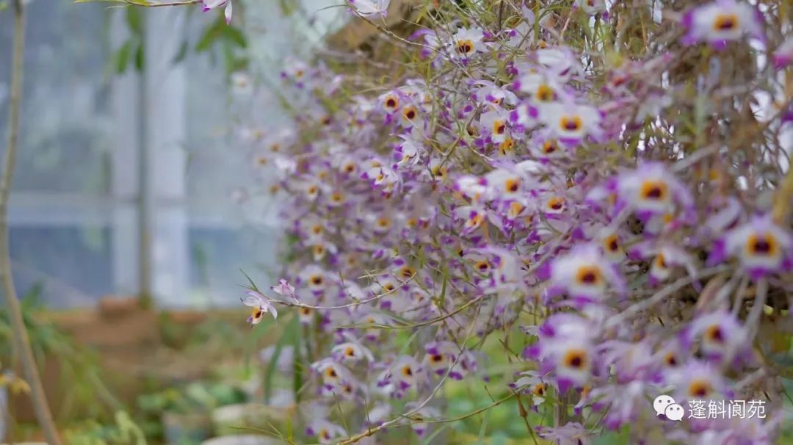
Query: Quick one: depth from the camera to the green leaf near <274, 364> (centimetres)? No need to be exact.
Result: Around 270 cm
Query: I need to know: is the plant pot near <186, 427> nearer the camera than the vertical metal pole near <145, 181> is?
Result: Yes
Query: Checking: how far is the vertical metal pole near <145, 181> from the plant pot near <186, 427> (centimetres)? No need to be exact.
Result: Around 142 cm
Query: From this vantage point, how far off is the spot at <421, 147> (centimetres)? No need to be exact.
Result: Around 227 cm
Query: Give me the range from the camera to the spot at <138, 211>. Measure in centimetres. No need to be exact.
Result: Around 502 cm
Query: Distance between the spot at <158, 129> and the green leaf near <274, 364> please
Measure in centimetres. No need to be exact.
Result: Around 250 cm
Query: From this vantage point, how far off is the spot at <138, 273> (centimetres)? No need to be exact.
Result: Around 502 cm
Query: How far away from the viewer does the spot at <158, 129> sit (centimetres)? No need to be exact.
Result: Around 500 cm
